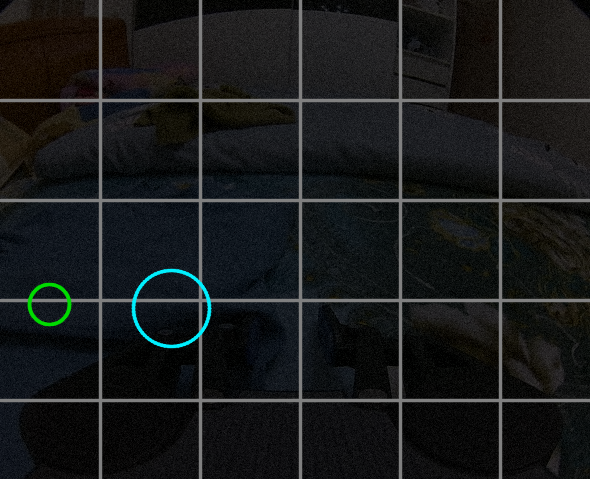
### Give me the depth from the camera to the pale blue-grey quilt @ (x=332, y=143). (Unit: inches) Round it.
14

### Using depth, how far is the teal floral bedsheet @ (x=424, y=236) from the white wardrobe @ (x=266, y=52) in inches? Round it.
64

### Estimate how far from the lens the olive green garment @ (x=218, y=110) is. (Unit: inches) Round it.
15

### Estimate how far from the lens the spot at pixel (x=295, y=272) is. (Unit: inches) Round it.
8

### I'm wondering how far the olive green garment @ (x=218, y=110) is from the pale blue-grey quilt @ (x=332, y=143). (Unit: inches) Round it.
7

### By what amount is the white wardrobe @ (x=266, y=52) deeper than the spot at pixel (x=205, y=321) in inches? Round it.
47

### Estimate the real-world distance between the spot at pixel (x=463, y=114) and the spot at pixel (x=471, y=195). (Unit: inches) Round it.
124

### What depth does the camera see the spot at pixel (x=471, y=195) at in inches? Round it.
13

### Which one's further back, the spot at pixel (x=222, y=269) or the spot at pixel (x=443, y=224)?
spot at pixel (x=443, y=224)

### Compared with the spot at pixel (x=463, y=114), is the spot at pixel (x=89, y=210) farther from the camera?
nope

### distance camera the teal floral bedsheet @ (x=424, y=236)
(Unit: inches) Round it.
10

